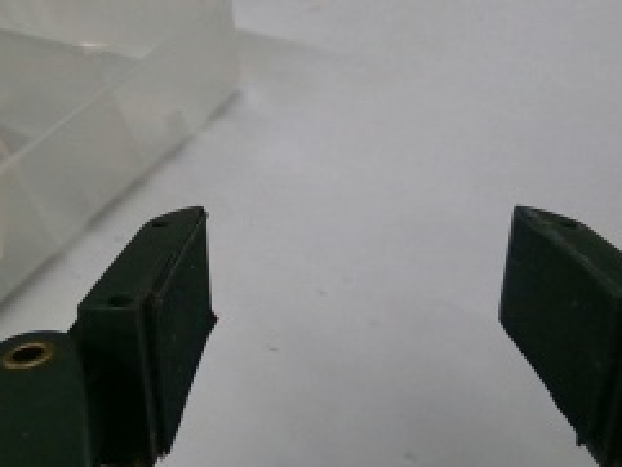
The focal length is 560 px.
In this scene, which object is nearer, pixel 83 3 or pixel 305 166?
pixel 305 166

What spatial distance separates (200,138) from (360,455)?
16.7cm

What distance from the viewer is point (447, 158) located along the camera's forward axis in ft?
0.78

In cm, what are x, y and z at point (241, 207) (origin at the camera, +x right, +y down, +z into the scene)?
(-2.9, -1.1, 23.2)

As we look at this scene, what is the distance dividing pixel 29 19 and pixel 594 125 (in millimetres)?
295

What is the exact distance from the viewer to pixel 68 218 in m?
0.22

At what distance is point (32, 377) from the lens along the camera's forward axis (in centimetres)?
6.3

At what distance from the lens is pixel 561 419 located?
0.16 m

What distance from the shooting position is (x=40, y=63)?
22.7cm

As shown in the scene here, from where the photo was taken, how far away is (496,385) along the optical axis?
167 millimetres

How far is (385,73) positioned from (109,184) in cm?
14.7

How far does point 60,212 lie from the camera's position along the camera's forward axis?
213 mm

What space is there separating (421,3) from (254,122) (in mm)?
141

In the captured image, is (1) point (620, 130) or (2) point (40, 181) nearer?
(2) point (40, 181)

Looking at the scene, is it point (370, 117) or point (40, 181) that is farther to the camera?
point (370, 117)

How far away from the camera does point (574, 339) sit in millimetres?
81

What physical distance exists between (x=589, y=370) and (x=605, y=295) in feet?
0.04

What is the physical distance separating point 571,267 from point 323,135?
7.33 inches

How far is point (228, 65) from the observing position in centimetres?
26.8

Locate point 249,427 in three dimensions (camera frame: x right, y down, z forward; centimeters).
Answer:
(-1.8, 5.8, 16.7)

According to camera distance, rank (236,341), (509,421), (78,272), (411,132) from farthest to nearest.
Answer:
1. (411,132)
2. (78,272)
3. (236,341)
4. (509,421)

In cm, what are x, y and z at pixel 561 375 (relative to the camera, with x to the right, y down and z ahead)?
(3.8, 2.1, 8.4)

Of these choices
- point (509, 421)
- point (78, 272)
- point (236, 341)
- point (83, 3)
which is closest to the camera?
point (509, 421)
